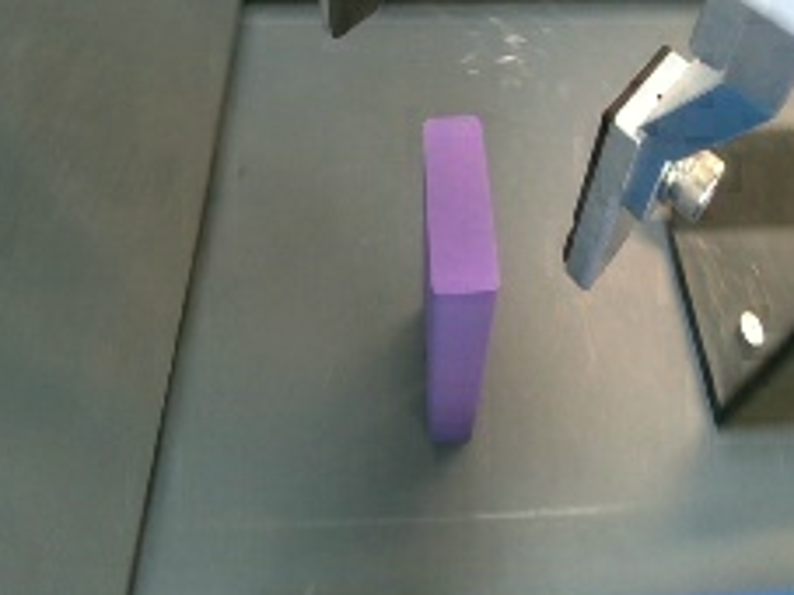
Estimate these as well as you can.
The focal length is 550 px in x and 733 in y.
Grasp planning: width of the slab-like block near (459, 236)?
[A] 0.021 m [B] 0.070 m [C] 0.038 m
A

